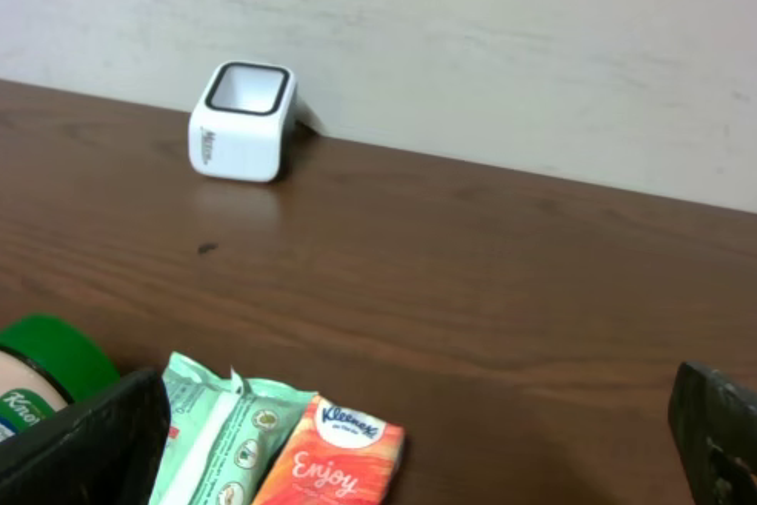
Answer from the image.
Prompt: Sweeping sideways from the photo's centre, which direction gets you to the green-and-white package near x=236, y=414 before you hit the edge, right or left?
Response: left

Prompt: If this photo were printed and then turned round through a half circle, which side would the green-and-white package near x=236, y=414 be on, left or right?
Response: right

